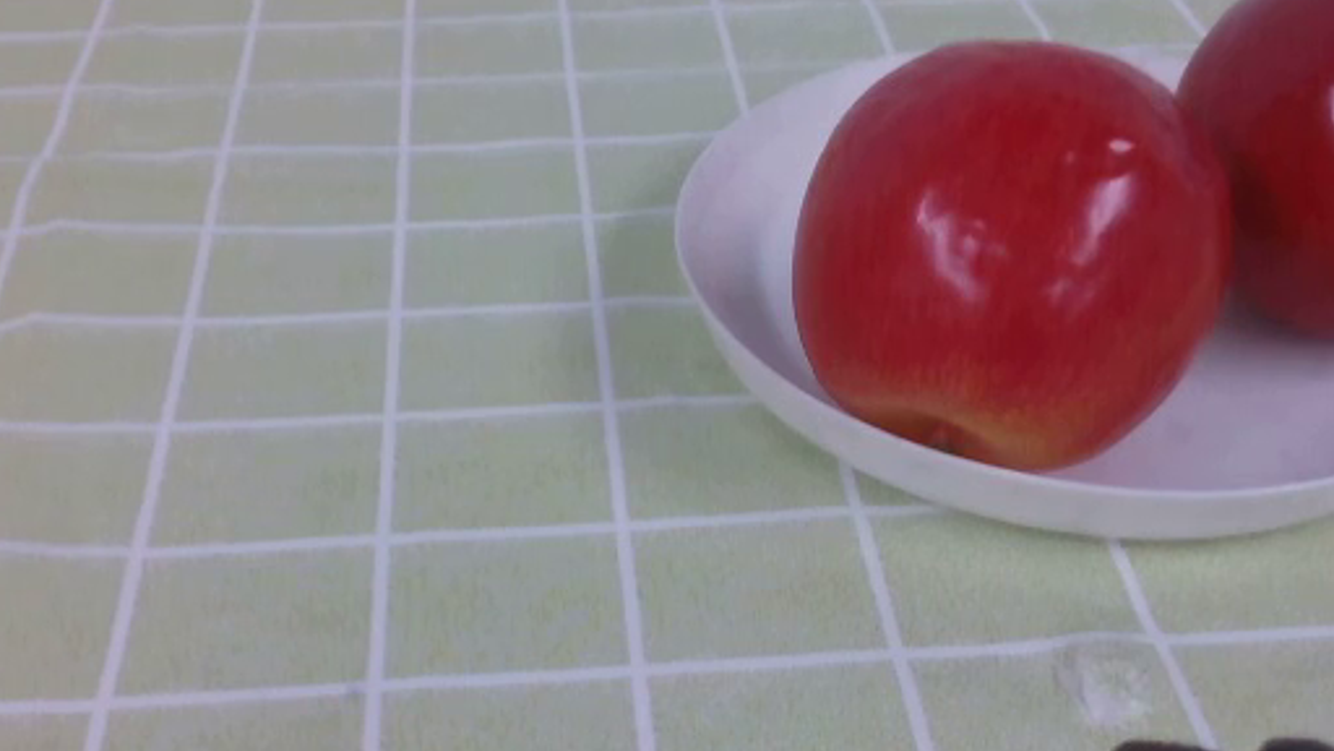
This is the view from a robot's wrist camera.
- Compared with panning right, does panning the camera left carry more or less chance of the apple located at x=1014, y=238 blocking the middle of the view?
A: more
B: less
- B
- Which side, left or right, should the arm veer to deliberately nudge the apple?
A: right
B: left
- A
